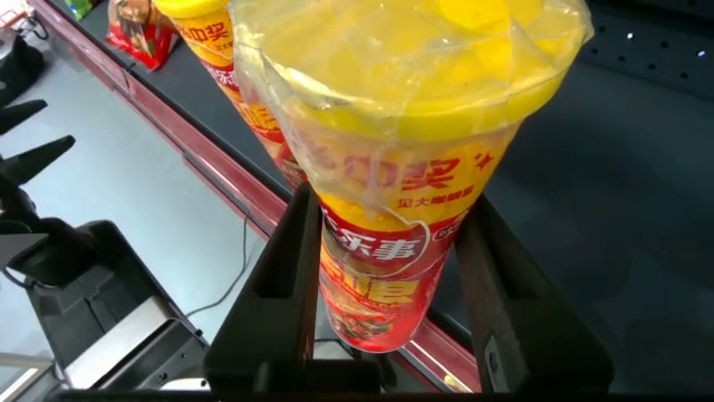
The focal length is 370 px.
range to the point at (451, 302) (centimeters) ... 28.6
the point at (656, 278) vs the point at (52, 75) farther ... point at (52, 75)
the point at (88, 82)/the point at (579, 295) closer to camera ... point at (579, 295)
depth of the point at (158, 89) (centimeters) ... 52.2
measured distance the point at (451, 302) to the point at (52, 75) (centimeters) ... 307.2
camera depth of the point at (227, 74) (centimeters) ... 21.3
